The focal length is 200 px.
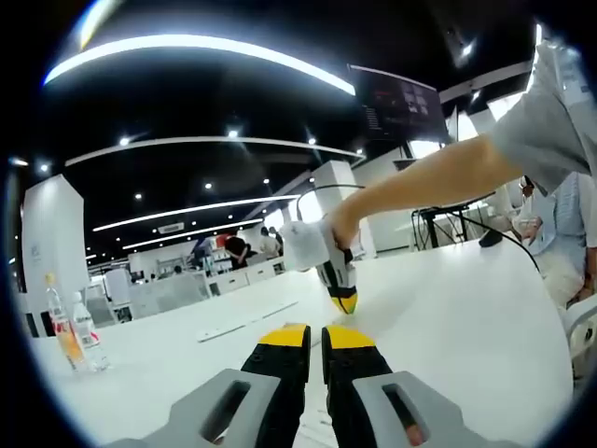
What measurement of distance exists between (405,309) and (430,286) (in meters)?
0.103

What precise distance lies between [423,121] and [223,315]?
120.0cm

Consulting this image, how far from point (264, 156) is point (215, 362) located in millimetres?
3925

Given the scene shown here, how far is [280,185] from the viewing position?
525.8 cm

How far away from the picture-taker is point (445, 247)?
59.7 centimetres

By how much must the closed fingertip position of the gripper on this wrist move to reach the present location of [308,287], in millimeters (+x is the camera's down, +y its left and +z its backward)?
(150, 5, -546)

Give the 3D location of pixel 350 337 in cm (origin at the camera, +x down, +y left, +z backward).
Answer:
(5.4, -2.0, -8.8)

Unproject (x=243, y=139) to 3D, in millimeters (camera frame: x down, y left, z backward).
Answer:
(-1327, 971, -2561)

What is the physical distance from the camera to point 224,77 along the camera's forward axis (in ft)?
5.361

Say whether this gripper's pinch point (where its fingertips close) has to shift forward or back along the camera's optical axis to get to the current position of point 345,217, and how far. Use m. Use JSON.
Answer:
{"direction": "forward", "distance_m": 0.194}

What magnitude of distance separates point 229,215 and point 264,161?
238.4 cm

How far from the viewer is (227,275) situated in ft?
7.485

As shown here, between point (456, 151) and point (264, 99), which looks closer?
point (456, 151)

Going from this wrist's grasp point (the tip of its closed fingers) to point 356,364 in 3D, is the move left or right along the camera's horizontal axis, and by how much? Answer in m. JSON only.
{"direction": "right", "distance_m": 0.021}

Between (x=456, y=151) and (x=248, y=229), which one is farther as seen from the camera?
(x=248, y=229)

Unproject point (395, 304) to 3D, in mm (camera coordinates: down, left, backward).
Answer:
(140, -162, -331)

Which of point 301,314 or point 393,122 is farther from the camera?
point 393,122

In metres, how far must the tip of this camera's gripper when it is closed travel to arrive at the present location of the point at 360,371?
0.067

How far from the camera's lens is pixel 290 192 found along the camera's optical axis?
5.443m

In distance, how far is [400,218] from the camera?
13.722ft

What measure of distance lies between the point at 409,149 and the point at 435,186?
0.748m

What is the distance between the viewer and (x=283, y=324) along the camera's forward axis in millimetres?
392

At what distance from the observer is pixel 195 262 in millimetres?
5031

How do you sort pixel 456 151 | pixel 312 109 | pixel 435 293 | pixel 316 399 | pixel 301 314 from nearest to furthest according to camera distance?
pixel 316 399
pixel 456 151
pixel 435 293
pixel 301 314
pixel 312 109

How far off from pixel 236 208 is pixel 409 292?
18.711 feet

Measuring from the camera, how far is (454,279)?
1.061 feet

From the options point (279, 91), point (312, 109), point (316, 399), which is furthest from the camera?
point (312, 109)
